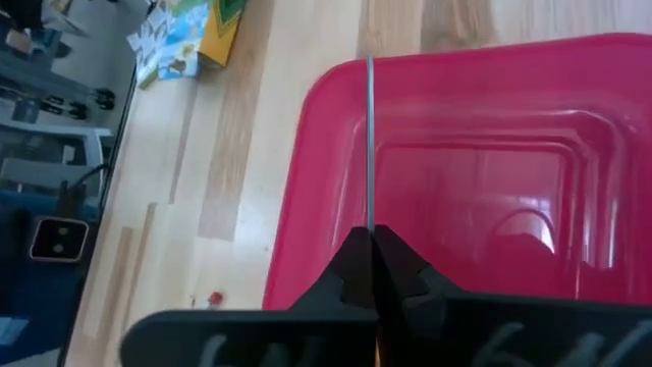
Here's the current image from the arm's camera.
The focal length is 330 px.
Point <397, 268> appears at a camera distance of 0.075 m.
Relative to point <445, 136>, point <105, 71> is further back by 2.185 m.
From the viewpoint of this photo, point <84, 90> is 2.239 m away.
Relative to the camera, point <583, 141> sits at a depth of 0.136 m.
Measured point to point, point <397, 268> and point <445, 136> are 0.114 m apart.
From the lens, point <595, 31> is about 0.144 m away.
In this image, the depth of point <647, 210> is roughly 0.116 m.
